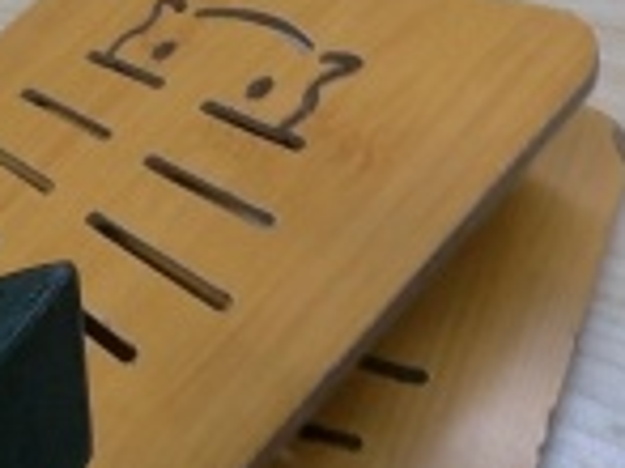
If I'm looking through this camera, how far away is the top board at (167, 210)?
about 16 cm
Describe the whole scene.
Two tan wooden boards with rounded corners and cut-out slots lie overlapping on a pale surface. The upper one also has a simple animal face cut into it. A dark object with a flat-sided, angular shape pokes in at the lower left, and is probably part of the gripper.
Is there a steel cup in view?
No, there's no cup in view.
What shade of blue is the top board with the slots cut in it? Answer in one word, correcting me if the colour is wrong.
Brown
